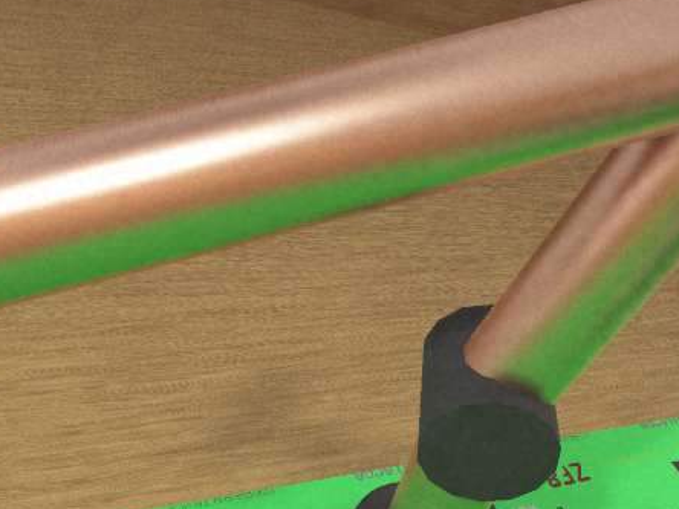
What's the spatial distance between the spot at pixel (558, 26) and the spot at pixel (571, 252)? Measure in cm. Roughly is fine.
13 centimetres
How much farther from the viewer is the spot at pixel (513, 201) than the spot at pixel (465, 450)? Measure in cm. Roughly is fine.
218 centimetres
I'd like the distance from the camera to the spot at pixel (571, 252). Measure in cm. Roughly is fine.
41 centimetres
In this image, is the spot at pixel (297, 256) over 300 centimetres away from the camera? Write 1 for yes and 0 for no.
0
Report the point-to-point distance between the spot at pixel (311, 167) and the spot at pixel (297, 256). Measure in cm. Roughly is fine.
180 centimetres
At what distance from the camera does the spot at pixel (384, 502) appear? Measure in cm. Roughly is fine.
60 centimetres
